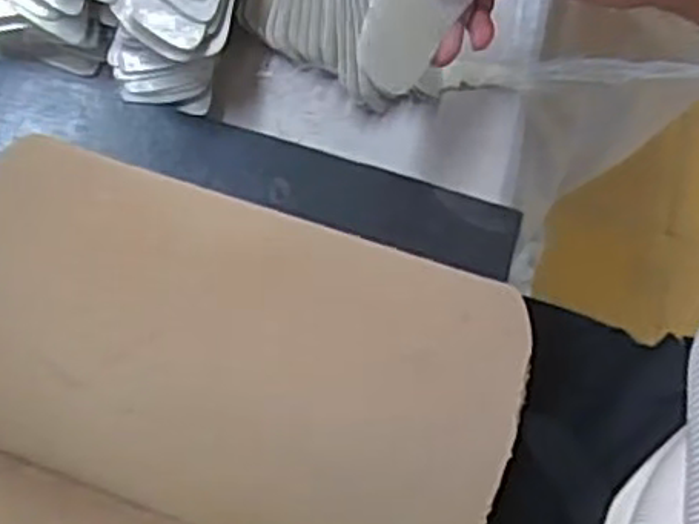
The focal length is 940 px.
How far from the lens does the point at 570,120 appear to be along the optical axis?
0.573m

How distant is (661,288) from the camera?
1.355 metres

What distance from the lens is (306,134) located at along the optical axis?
18.82 inches

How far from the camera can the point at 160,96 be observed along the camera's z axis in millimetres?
453

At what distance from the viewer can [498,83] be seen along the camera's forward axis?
0.507m

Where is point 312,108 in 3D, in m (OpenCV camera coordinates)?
(-0.021, -0.082, 0.489)

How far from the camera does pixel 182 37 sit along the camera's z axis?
418 millimetres

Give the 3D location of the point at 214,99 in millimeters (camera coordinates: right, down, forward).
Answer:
(-71, -86, 475)

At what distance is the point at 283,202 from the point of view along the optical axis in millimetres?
446

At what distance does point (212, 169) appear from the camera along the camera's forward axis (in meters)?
0.442

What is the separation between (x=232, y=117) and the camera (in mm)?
479

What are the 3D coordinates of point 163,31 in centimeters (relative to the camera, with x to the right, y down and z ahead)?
(-8.7, -10.8, 41.9)
